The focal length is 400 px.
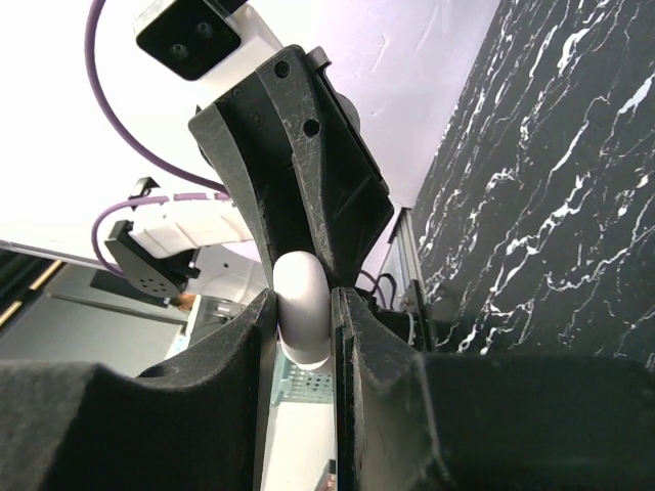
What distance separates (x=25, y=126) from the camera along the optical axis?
77.1 cm

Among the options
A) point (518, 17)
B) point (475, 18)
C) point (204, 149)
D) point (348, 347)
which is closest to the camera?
point (348, 347)

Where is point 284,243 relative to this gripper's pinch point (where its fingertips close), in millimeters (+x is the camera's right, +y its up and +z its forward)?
(-13, 19, 44)

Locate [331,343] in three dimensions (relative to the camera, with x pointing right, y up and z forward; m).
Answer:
(0.001, -0.034, 0.146)

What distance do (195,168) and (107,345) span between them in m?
2.282

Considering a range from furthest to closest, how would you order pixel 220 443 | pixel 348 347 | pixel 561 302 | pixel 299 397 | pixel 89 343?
pixel 89 343
pixel 299 397
pixel 561 302
pixel 348 347
pixel 220 443

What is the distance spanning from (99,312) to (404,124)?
105.25 inches

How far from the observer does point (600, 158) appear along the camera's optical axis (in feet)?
1.002

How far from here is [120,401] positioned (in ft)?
0.123

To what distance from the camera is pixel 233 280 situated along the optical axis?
50.7 centimetres

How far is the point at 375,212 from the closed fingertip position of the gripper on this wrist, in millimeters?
80

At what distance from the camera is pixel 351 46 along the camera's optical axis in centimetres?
64.9

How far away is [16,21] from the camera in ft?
2.165

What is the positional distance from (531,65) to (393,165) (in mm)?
339

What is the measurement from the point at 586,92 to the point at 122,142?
0.766m

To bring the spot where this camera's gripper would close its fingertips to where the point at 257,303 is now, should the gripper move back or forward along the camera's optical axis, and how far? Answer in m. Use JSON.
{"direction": "back", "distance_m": 0.027}

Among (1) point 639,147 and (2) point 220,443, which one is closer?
(2) point 220,443

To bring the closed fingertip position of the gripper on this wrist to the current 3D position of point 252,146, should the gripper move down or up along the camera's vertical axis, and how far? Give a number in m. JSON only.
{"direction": "up", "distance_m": 0.072}

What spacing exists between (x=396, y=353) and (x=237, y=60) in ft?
0.642

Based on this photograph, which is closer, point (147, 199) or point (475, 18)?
point (147, 199)

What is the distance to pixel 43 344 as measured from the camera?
244.8 centimetres

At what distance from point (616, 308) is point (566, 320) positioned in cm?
4.7

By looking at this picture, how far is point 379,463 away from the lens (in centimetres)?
6.1

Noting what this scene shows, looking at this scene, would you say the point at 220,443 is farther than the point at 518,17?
No

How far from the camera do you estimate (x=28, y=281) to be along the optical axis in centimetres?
259.3

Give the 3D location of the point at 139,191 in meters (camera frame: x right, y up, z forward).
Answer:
(-0.204, 0.062, 0.433)

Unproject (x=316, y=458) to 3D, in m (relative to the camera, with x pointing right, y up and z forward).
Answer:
(-0.028, -0.511, 0.976)
